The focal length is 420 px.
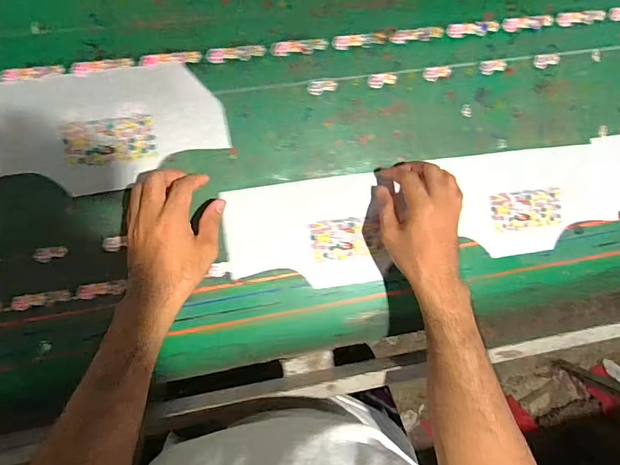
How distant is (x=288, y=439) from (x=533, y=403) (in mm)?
1613

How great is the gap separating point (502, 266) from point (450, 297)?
0.158 metres

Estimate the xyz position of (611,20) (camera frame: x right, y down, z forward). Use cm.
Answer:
(40.8, -28.8, 57.0)

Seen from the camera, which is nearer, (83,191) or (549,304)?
(83,191)

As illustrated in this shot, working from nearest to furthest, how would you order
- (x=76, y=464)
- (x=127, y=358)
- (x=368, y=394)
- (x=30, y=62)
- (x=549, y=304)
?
(x=76, y=464) → (x=127, y=358) → (x=30, y=62) → (x=549, y=304) → (x=368, y=394)

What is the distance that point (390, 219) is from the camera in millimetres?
483

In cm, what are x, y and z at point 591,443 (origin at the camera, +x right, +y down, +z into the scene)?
(109.0, 81.8, 163.0)

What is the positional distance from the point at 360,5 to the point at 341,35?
45mm

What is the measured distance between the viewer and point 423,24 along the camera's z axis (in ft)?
1.751

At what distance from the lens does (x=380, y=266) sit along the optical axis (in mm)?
536

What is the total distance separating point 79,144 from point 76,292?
0.172 metres

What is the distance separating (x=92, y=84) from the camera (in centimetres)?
47.4

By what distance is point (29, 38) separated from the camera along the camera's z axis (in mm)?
468

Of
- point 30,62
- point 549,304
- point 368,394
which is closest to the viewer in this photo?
point 30,62

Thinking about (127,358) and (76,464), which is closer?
(76,464)

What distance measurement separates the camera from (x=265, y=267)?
20.45 inches

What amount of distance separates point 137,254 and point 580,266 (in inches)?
22.80

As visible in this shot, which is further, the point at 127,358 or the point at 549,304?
the point at 549,304

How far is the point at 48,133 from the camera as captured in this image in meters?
0.472

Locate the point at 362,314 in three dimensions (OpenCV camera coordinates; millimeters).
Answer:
(68, 107, 547)

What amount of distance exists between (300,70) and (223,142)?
5.07 inches

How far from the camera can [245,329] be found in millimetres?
529

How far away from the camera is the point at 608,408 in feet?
5.211
